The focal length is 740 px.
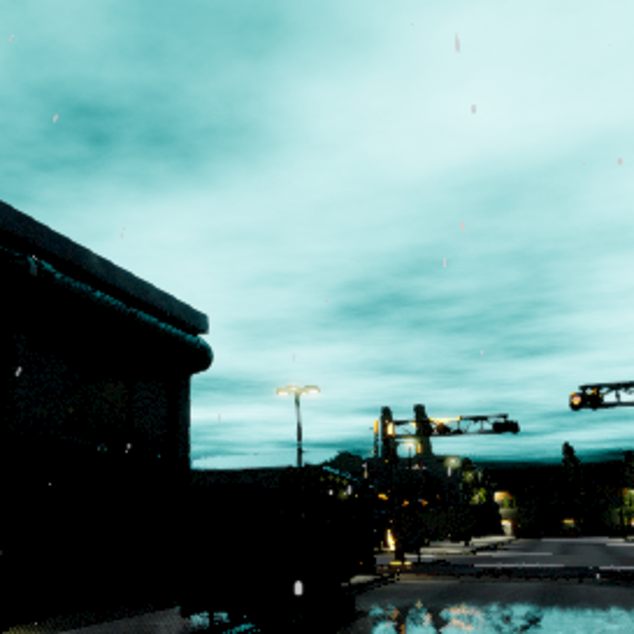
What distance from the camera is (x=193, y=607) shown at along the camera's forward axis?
16.3m

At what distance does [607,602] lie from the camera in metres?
28.7

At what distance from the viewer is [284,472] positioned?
248 ft

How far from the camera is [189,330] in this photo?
29.2 meters

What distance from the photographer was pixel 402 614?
24514 mm

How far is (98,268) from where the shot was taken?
73.5ft

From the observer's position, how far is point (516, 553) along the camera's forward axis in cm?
6990

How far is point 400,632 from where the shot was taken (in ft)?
67.0

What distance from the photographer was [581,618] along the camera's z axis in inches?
940
